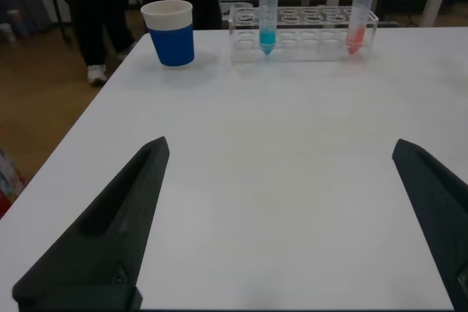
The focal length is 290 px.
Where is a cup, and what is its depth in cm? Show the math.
Pixel: (167, 39)
Opposite edges: (151, 34), (192, 32)
Apparent span = √((192 − 151)² + (34 − 32)²) = 41 px
Real span ≈ 6.3 cm
Distance from the camera = focal length × real span ÷ apparent span = 290 × 6.3 ÷ 41 = 44.6 cm
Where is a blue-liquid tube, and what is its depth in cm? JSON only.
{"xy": [268, 12], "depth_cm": 44.4}
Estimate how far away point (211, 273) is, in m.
0.231
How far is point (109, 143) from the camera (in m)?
0.346
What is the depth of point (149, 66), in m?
0.492
